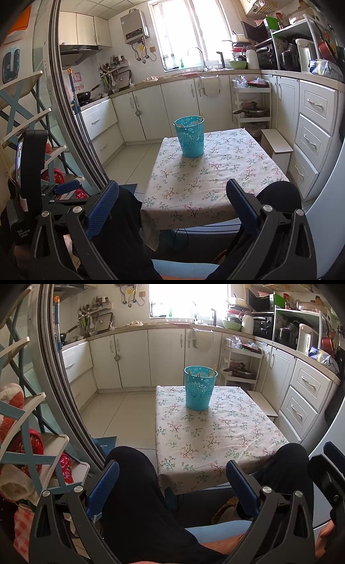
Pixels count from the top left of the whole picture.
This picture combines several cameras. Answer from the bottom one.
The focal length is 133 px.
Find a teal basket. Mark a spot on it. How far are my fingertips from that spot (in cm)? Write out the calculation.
Where the fingertips would meet: at (171, 458), depth ≈ 13.1 cm
Teal basket: at (200, 392), depth ≈ 48.1 cm
Forward = object depth - fingertip depth = 48.1 - 13.1 = 35.0 cm
Right of the fingertips ≈ 10.7 cm
Down from the fingertips ≈ -15.5 cm
Straight-line distance = √(forward² + right² + down²) = √(35.0² + 10.7² + (-15.5)²) = 39.7 cm
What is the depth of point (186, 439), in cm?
43.0
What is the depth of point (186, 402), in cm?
56.4
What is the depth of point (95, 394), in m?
1.501
